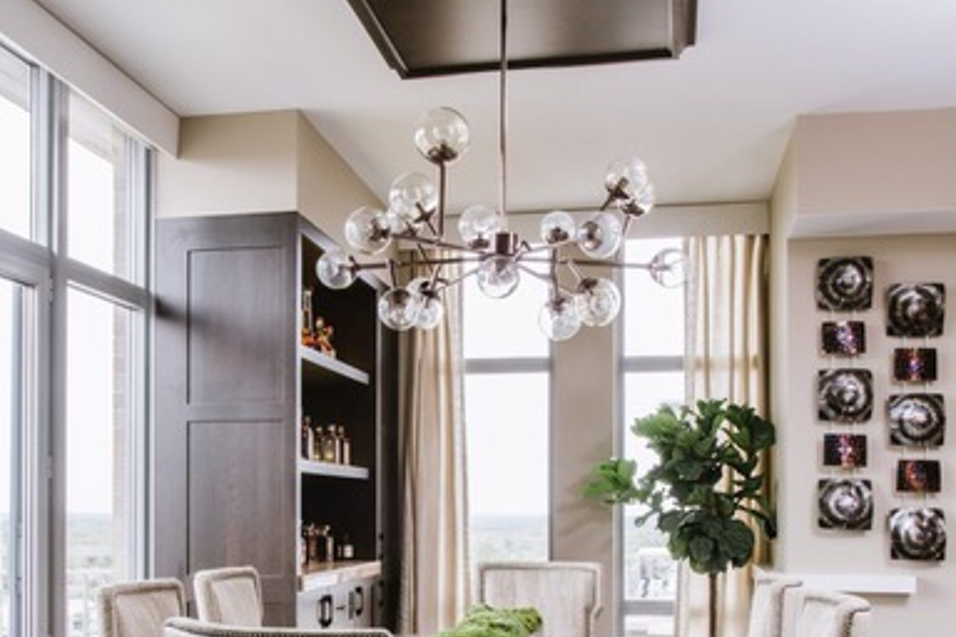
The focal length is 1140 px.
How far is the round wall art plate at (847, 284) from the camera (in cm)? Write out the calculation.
Endpoints: (814, 284), (874, 284)
True size ≈ 27.9 cm
Size in the image = 874 − 814 = 60 px
Distance = focal length × true size / size in the image = 1140 × 27.9 / 60 = 530.1 cm
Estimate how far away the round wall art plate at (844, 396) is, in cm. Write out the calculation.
Endpoints: (845, 367), (845, 425)
True size ≈ 27.2 cm
Size in the image = 425 − 367 = 58 px
Distance = focal length × true size / size in the image = 1140 × 27.2 / 58 = 534.6 cm
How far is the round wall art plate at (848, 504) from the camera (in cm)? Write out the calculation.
Endpoints: (816, 504), (874, 504)
True size ≈ 27.0 cm
Size in the image = 874 − 816 = 58 px
Distance = focal length × true size / size in the image = 1140 × 27.0 / 58 = 530.7 cm
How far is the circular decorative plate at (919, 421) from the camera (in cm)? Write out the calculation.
Endpoints: (886, 421), (946, 421)
True size ≈ 27.7 cm
Size in the image = 946 − 886 = 60 px
Distance = focal length × true size / size in the image = 1140 × 27.7 / 60 = 526.3 cm
